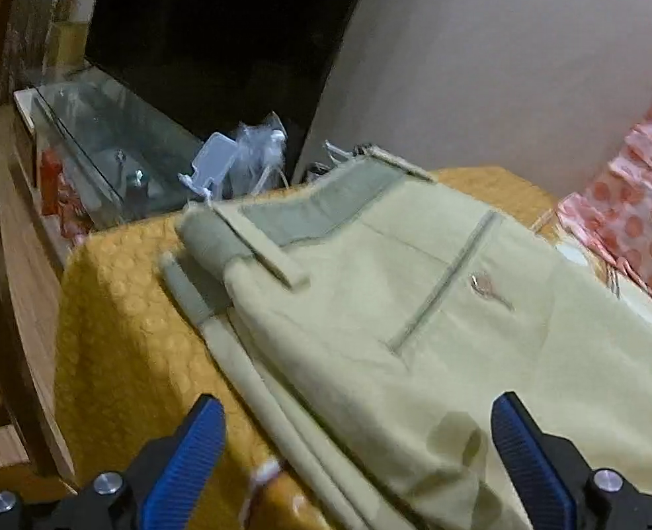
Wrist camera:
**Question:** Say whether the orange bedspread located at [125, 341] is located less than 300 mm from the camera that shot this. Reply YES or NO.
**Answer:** YES

